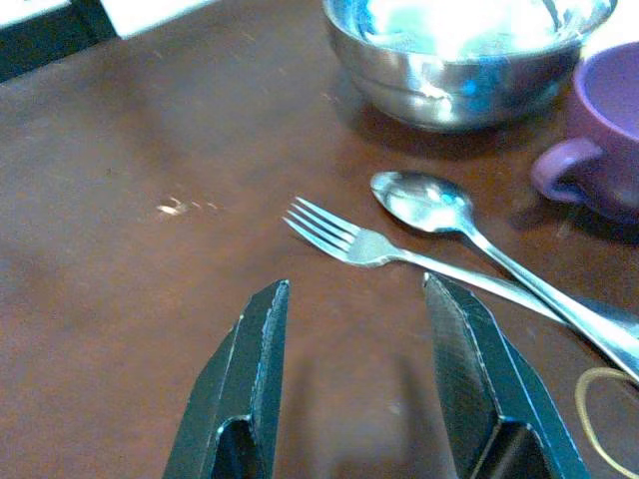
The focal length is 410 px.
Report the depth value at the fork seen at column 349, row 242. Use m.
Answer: Around 0.228 m.
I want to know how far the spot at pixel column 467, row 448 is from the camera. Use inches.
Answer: It's roughly 3.0 in from the lens.
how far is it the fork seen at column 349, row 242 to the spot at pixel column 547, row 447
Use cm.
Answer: 17.0 cm or so.
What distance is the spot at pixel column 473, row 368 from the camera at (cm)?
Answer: Around 7.6 cm.
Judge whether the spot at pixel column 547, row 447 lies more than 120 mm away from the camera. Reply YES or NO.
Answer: NO.
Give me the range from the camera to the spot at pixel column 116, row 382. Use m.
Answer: Roughly 0.192 m.
